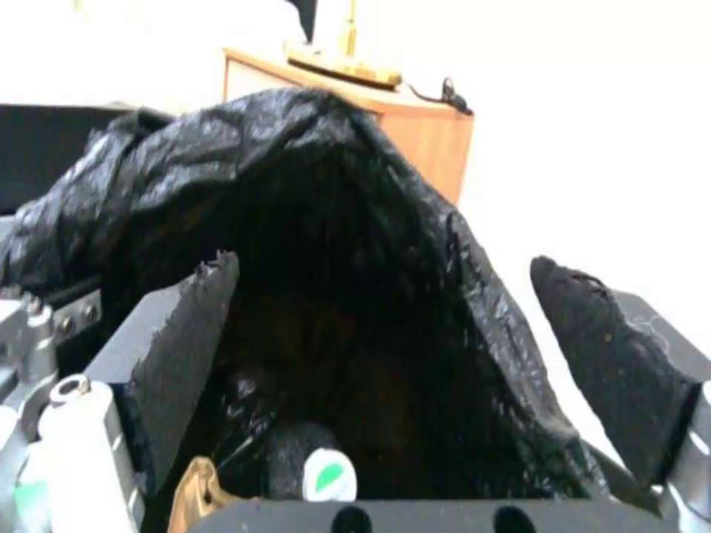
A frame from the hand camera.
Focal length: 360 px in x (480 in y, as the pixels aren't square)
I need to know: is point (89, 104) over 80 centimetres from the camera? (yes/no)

no

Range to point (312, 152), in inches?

Around 7.5 inches.

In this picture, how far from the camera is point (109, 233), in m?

Close to 0.148 metres.

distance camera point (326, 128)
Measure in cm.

The camera is 18.9 centimetres from point (326, 128).

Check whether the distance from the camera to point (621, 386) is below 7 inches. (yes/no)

yes

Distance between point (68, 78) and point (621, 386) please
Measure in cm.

About 71.0 centimetres, straight-line.

